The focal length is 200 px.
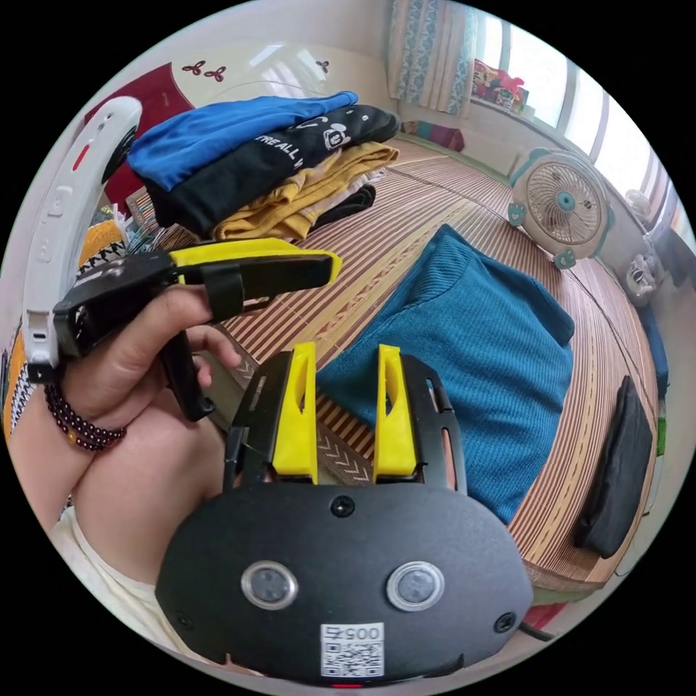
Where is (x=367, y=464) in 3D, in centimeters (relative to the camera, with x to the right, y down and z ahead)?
(1.7, 11.4, 18.7)

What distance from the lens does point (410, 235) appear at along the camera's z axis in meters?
0.320

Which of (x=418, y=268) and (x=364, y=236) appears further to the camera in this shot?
(x=364, y=236)

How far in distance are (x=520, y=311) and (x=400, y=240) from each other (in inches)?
8.83

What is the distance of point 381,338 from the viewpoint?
20.5 centimetres

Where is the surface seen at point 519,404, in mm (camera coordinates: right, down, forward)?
(194, 61, 181)

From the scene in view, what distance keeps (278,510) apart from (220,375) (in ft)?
0.767

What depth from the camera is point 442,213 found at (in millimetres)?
369

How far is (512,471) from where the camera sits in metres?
0.149

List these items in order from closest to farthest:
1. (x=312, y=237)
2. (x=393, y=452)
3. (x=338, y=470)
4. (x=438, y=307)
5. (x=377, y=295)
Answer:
(x=393, y=452)
(x=338, y=470)
(x=438, y=307)
(x=377, y=295)
(x=312, y=237)

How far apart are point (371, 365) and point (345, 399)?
0.043 metres

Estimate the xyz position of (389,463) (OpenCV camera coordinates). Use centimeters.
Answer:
(1.3, 3.8, 6.2)

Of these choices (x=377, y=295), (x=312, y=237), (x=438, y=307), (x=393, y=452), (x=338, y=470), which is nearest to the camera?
(x=393, y=452)

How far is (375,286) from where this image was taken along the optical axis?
271 millimetres

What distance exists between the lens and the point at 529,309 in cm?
24.3

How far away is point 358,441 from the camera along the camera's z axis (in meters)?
0.197

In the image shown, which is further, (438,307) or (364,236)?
(364,236)

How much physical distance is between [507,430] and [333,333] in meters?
0.229

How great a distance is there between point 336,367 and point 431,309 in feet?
0.407

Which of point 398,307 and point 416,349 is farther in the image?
point 398,307

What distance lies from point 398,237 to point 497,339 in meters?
0.233

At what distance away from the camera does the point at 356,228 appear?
323 mm

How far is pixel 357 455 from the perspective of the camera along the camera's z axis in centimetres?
19.2
